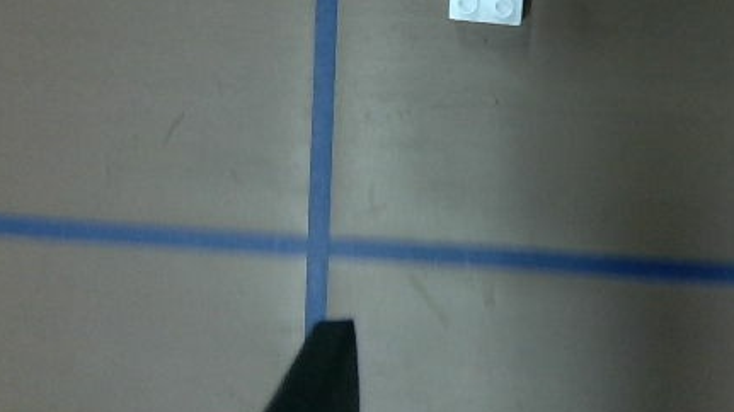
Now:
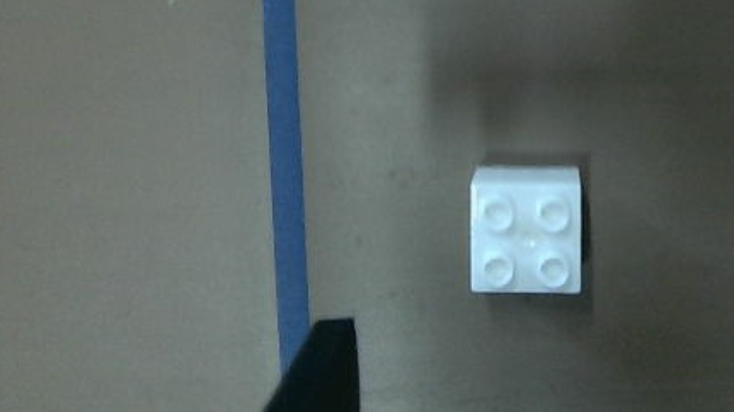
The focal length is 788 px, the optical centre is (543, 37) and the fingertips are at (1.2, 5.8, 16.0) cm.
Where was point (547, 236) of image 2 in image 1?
out of view
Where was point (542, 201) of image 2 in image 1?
out of view
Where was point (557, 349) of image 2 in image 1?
[502, 74]
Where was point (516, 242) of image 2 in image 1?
out of view
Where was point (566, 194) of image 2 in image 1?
out of view
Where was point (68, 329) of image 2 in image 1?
[169, 34]
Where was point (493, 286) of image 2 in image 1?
[462, 15]
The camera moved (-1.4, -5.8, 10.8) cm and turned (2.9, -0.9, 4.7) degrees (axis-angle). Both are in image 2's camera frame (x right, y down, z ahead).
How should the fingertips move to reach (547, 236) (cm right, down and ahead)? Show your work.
In image 1: out of view, so can't triangulate
Estimated depth: about 22.0 cm
Right of the camera = (x - centre x) * depth / focal length = (547 - 543) * 22.0 / 788 = 0.1 cm
Down from the camera = (y - centre y) * depth / focal length = (236 - 37) * 22.0 / 788 = 5.6 cm
Offset = (right, down, depth) - fingertips = (0.1, 5.6, 22.0) - (1.2, 5.8, 16.0) = (-1.1, -0.2, 6.0) cm
Between the fingers? no
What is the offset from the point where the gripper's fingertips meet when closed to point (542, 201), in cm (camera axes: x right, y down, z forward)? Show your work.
In image 1: out of view, so can't triangulate
Estimated depth: about 22.0 cm
Right of the camera = (x - centre x) * depth / focal length = (542 - 543) * 22.0 / 788 = 0.0 cm
Down from the camera = (y - centre y) * depth / focal length = (201 - 37) * 22.0 / 788 = 4.6 cm
Offset = (right, down, depth) - fingertips = (0.0, 4.6, 22.0) - (1.2, 5.8, 16.0) = (-1.2, -1.2, 6.0) cm
Between the fingers? no
